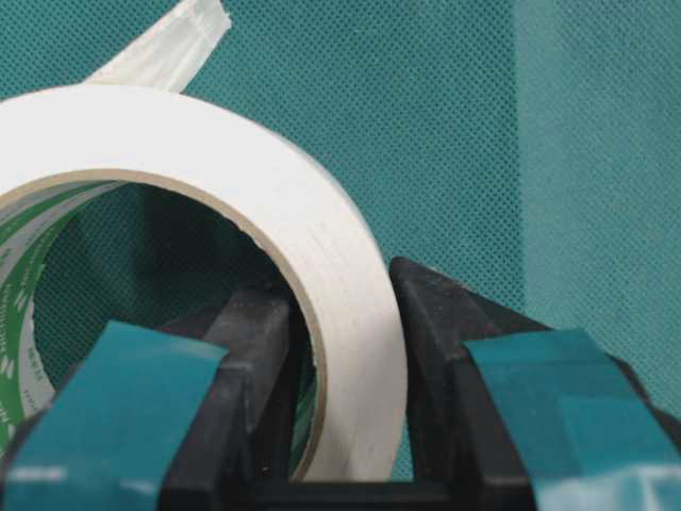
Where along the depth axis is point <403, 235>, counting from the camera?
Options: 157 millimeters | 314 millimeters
157 millimeters
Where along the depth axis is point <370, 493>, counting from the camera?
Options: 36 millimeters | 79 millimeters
79 millimeters
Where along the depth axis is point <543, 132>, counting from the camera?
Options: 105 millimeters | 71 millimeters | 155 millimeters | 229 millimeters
155 millimeters
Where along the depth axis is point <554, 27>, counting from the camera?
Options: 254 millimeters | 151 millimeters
151 millimeters
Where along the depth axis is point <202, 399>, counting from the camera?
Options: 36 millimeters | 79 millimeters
79 millimeters
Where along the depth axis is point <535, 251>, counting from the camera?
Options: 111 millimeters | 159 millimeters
159 millimeters
